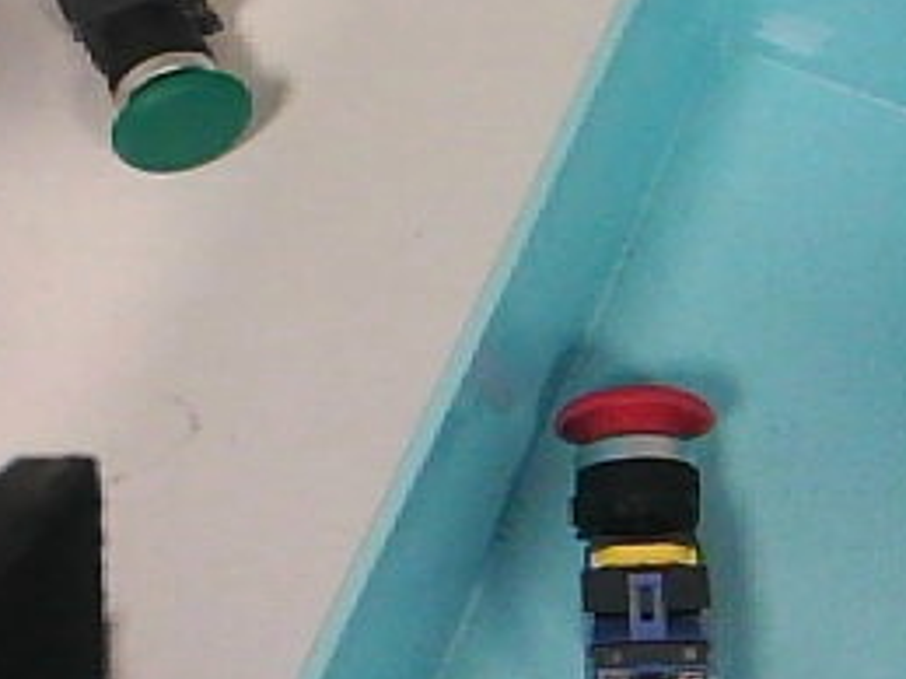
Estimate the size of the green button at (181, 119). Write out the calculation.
Physical size ≈ 3.6 cm
Endpoints: (117, 119), (250, 119)
Apparent size = 250 - 117 = 133 px
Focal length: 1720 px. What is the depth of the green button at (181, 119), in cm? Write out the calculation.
Depth = focal length · physical size / apparent size = 1720 · 3.6 / 133 = 46.6 cm
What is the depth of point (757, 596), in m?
0.419
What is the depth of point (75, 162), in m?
0.479
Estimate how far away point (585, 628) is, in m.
0.383
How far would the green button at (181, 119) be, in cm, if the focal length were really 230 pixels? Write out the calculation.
Depth = focal length · physical size / apparent size = 230 · 3.6 / 133 = 6.2 cm
